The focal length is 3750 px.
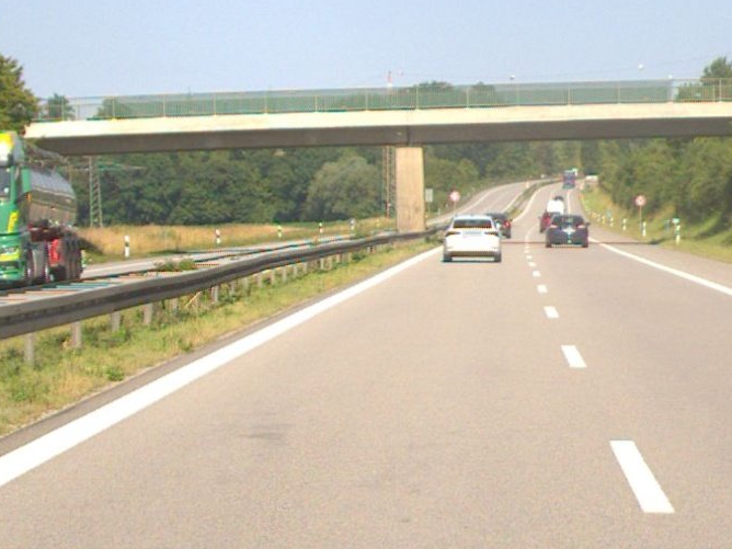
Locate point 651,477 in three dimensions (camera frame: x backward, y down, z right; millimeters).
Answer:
(-21048, 1132, 1603)

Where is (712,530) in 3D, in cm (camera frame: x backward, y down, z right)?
(-1757, 120, 163)

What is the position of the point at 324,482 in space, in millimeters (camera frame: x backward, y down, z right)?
(-20883, 1147, -229)

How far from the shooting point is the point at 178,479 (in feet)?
68.7

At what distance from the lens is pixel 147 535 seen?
56.9 feet

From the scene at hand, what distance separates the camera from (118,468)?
22.0 m

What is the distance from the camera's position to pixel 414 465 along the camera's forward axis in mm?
22083

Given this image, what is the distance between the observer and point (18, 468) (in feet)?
71.1

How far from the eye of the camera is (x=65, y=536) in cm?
1735

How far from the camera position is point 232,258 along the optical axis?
56942 millimetres

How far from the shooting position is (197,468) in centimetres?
2193

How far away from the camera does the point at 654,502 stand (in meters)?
19.2
